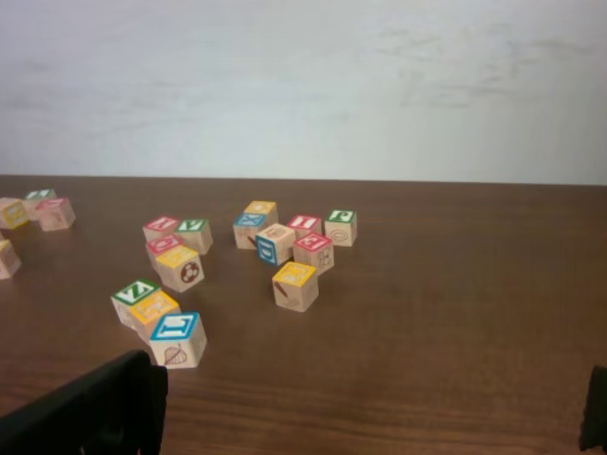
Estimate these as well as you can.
The fingertips would draw even with the blue-faced cube located at (177, 341) after a forward move of 0.167m.
The side-to-side move that centers the gripper on the blue-faced cube located at (177, 341) is 0.133m left.
